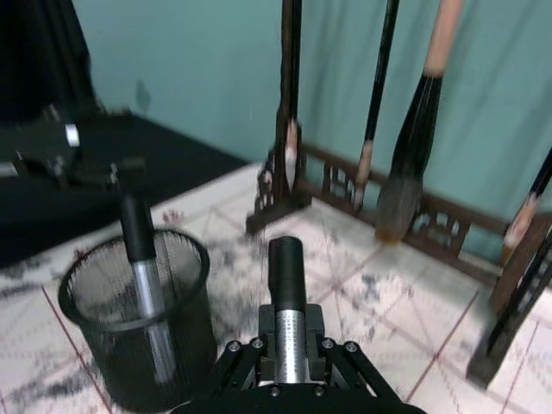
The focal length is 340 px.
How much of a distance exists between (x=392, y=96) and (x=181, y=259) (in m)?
0.28

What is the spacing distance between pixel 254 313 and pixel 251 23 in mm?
380

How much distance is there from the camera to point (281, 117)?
0.34 meters

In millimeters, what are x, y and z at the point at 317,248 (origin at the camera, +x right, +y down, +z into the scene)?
(48, 45, 371)

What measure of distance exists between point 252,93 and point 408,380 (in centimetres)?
41.8

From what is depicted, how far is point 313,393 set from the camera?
4.30 inches

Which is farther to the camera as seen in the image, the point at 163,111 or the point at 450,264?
the point at 163,111

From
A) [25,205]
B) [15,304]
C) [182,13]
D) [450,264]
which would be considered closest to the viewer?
[450,264]

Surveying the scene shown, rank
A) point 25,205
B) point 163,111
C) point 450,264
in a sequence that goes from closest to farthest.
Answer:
point 450,264
point 25,205
point 163,111

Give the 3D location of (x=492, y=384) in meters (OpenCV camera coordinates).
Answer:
(0.159, 0.129, 0.244)

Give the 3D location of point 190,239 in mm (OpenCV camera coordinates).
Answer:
(-58, 22, 234)

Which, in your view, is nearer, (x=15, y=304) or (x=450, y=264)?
(x=450, y=264)

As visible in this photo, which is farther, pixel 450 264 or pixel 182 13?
pixel 182 13

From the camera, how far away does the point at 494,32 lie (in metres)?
0.29

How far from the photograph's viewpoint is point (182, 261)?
0.823 ft

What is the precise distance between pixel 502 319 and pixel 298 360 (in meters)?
0.18

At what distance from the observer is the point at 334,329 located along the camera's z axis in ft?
0.93

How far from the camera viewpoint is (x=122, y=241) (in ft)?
0.80

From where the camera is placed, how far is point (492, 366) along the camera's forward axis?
23.6 centimetres

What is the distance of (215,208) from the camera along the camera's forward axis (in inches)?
17.15

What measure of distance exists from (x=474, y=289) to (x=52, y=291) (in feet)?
1.31

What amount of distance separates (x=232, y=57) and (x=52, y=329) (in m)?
0.42

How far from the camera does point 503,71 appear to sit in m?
0.29
